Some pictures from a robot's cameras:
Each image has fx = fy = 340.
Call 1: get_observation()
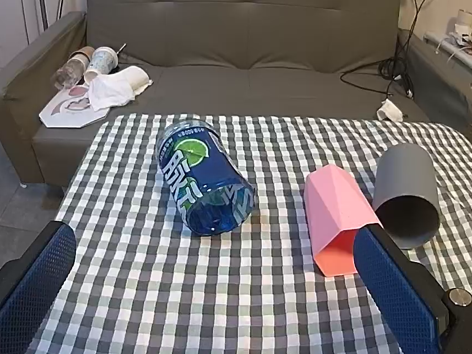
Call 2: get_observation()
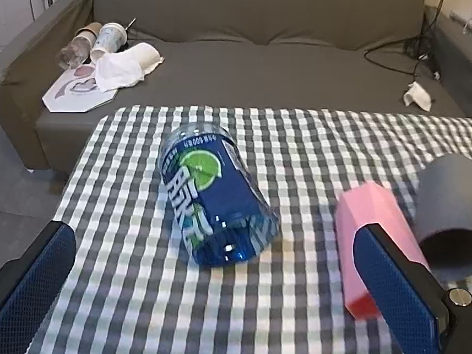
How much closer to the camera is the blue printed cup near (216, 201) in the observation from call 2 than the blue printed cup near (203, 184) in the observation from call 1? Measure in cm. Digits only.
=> 5.3
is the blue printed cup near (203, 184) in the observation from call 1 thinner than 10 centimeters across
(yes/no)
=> Yes
